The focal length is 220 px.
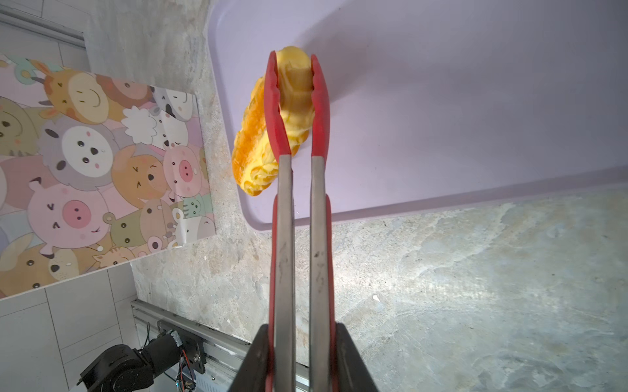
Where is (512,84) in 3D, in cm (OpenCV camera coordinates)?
(13.3, -7.6, 13.9)

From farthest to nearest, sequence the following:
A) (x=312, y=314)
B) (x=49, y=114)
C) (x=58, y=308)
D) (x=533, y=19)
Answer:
1. (x=58, y=308)
2. (x=49, y=114)
3. (x=533, y=19)
4. (x=312, y=314)

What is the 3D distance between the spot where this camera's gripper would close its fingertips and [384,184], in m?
0.143

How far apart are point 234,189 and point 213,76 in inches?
5.99

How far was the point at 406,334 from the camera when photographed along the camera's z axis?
0.670 feet

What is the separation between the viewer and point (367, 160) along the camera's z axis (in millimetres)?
199

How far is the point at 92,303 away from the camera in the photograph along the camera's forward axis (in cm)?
61.3

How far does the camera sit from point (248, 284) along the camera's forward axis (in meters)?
0.331

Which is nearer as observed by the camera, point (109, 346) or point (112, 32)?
point (112, 32)

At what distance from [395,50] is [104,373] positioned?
1.960 ft

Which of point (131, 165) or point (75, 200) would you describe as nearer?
point (75, 200)

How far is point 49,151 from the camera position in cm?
21.4

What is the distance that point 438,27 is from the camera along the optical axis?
0.156 metres

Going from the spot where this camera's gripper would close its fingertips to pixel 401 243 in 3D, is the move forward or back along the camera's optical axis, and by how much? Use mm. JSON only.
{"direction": "forward", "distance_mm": 101}

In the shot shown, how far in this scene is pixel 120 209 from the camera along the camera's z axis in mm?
256

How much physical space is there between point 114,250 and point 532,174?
385 mm

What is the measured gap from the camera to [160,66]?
386 mm

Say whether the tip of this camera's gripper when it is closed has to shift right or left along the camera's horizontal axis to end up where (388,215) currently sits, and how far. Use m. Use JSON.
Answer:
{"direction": "right", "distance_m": 0.073}

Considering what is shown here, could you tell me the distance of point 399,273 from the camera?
0.200m

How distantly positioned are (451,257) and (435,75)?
130mm

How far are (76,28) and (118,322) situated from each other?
2.559 ft

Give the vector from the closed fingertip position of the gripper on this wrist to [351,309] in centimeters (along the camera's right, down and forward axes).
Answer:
(5.4, 4.6, 14.0)

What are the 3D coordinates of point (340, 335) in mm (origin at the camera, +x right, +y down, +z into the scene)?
(14, 42, 81)

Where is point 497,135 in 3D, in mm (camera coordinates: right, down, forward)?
(130, -48, 146)

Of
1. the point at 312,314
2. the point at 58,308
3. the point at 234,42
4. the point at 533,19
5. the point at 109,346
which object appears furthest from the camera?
the point at 109,346

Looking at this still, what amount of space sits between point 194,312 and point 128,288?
389mm

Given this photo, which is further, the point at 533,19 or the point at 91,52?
the point at 91,52
